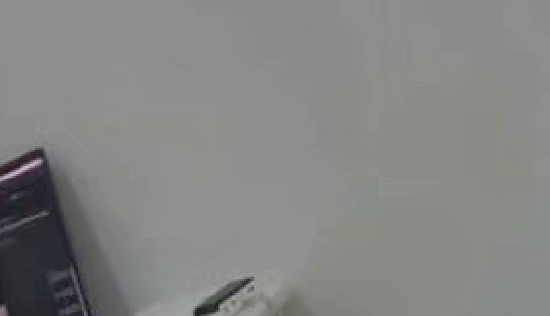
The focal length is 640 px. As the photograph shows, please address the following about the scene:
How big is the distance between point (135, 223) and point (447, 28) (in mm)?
430

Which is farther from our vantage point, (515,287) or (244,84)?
(244,84)

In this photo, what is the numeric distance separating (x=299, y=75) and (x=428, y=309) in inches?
11.37

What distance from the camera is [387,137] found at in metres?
0.673

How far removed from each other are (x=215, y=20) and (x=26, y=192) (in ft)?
1.088

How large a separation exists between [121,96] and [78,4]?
0.115 meters

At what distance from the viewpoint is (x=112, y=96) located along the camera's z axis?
30.77 inches

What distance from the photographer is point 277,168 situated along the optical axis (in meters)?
0.722

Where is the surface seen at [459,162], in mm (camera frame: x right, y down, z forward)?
(190, 5, 650)

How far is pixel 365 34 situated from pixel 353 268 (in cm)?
25.1

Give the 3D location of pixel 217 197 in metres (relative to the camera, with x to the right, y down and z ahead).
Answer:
(-0.065, 0.048, 0.753)

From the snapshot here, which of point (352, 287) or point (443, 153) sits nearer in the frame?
point (443, 153)

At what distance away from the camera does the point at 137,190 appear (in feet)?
2.588

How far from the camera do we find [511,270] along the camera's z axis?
25.35 inches

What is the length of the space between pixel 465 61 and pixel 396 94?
0.075 meters

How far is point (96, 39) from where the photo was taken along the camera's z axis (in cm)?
77.9

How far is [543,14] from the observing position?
1.988 ft

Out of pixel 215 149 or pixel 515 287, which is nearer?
pixel 515 287

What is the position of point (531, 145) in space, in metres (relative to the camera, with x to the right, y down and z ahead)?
(0.255, -0.013, 0.623)

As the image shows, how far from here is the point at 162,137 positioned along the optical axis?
76.7cm

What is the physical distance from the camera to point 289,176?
0.718 metres
